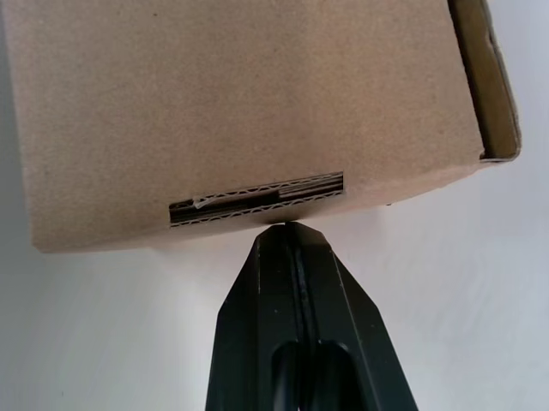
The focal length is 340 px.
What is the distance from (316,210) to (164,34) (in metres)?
0.049

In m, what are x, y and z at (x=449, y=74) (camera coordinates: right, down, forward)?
(0.037, -0.027, 0.068)

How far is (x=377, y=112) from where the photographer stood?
0.064m

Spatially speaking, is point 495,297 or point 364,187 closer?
point 364,187

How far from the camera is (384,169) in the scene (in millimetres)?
64

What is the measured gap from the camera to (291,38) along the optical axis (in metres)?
0.064

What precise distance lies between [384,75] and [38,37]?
0.216 ft

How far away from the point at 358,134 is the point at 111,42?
0.162 ft

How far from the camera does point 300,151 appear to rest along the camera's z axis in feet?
0.203

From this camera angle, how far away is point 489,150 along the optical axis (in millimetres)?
71

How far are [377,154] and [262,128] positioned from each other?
0.073ft

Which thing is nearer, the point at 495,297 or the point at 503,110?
the point at 503,110

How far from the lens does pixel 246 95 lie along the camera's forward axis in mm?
63

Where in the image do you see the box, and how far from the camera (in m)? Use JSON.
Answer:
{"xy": [240, 103], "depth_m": 0.062}

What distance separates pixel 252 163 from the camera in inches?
2.41

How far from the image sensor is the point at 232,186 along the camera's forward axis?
0.199 feet

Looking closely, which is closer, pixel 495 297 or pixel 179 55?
pixel 179 55

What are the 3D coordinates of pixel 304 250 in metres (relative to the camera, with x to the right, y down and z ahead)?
(0.007, 0.009, 0.069)
